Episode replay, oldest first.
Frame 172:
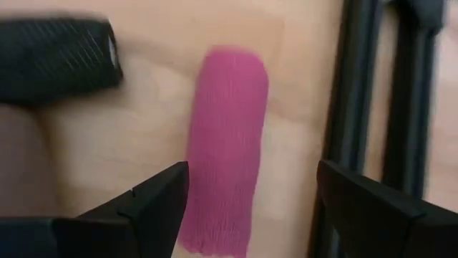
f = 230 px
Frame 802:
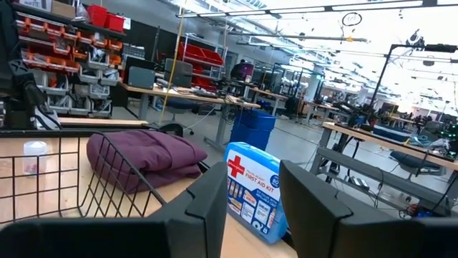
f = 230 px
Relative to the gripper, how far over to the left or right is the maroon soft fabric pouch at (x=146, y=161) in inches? 6.8 in left
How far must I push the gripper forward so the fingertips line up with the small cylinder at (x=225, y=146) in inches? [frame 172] 0.7 in
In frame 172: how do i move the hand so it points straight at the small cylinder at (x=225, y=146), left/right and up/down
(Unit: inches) 0.5 in left / 0.2 in up
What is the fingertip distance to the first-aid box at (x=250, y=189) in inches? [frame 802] 12.5 in
